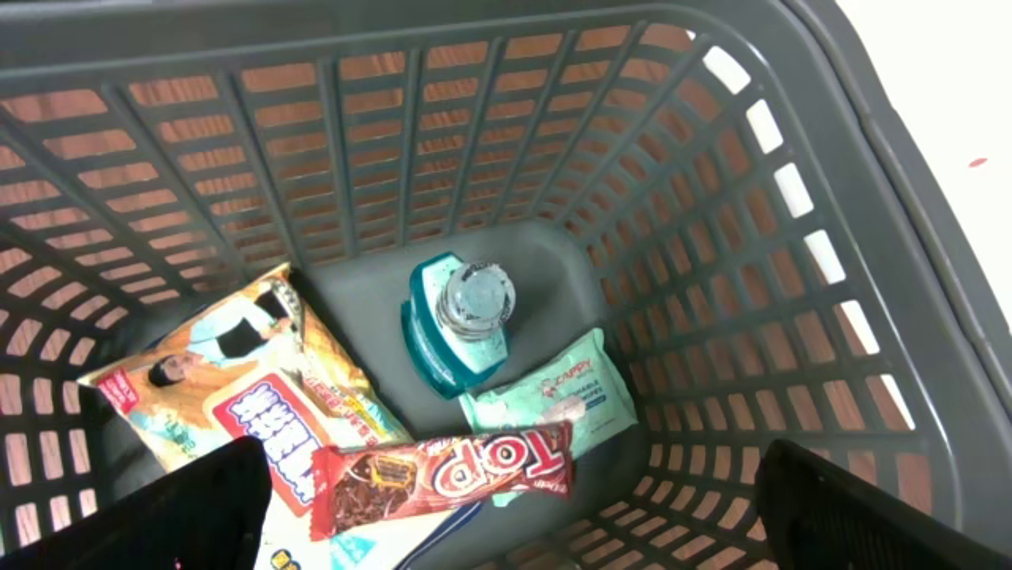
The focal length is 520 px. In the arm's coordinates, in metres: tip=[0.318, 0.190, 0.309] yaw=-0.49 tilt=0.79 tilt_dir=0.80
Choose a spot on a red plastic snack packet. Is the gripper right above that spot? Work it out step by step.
Red plastic snack packet: pixel (422, 477)
Going straight down, the gripper lands at: (399, 447)
Gap right in the image ≈ 0.015 m
Gap up in the image ≈ -0.018 m
Image right, in the arm's axes = (cos(yaw), sin(yaw)) = (cos(-0.49), sin(-0.49)) = (0.882, -0.471)
Image up, in the arm's axes = (-sin(yaw), cos(yaw)) = (0.471, 0.882)
Move = gap right × image right + gap up × image up = 0.015 × (0.882, -0.471) + (-0.018) × (0.471, 0.882) = (0.005, -0.023) m
Target = tip + move = (0.318, 0.190) + (0.005, -0.023) = (0.323, 0.167) m
Distance to move = √(0.005² + (-0.023)²) = 0.024 m
Lined up (within 0.02 m)? 0.024 ≥ 0.02, so no
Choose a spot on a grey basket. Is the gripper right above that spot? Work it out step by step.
Grey basket: pixel (655, 151)
Going straight down, the gripper lands at: (399, 447)
Gap right in the image ≈ 0.134 m
Gap up in the image ≈ 0.177 m
Image right, in the arm's axes = (cos(yaw), sin(yaw)) = (cos(-0.49), sin(-0.49)) = (0.882, -0.471)
Image up, in the arm's axes = (-sin(yaw), cos(yaw)) = (0.471, 0.882)
Move = gap right × image right + gap up × image up = 0.134 × (0.882, -0.471) + 0.177 × (0.471, 0.882) = (0.202, 0.093) m
Target = tip + move = (0.318, 0.190) + (0.202, 0.093) = (0.520, 0.283) m
Distance to move = √(0.202² + 0.093²) = 0.222 m
Lined up (within 0.02 m)? 0.222 ≥ 0.02, so no
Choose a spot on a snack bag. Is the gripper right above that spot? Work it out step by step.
Snack bag: pixel (574, 390)
Going straight down, the gripper lands at: (399, 447)
Gap right in the image ≈ 0.125 m
Gap up in the image ≈ 0.042 m
Image right, in the arm's axes = (cos(yaw), sin(yaw)) = (cos(-0.49), sin(-0.49)) = (0.882, -0.471)
Image up, in the arm's axes = (-sin(yaw), cos(yaw)) = (0.471, 0.882)
Move = gap right × image right + gap up × image up = 0.125 × (0.882, -0.471) + 0.042 × (0.471, 0.882) = (0.130, -0.022) m
Target = tip + move = (0.318, 0.190) + (0.130, -0.022) = (0.448, 0.168) m
Distance to move = √(0.130² + (-0.022)²) = 0.132 m
Lined up (within 0.02 m)? 0.132 ≥ 0.02, so no
